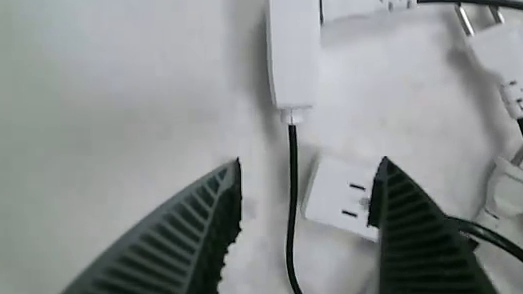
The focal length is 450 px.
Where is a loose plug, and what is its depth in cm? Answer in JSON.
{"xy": [491, 51], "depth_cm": 17.9}
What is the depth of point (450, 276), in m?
0.083
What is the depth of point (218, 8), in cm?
20.3
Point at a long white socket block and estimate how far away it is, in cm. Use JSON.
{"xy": [291, 47], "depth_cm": 17.3}
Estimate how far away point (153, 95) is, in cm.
21.2
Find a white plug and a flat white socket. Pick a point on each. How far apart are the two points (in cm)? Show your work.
White plug: pixel (363, 4), depth ≈ 18.6 cm
Flat white socket: pixel (340, 204), depth ≈ 18.7 cm
Gap in the image plane ≈ 8.3 cm
Depth gap = 18.7 - 18.6 = 0.1 cm
Distance = sqrt(gap in the image plane^2 + depth gap^2) = sqrt(8.3^2 + 0.1^2) = 8.3 cm
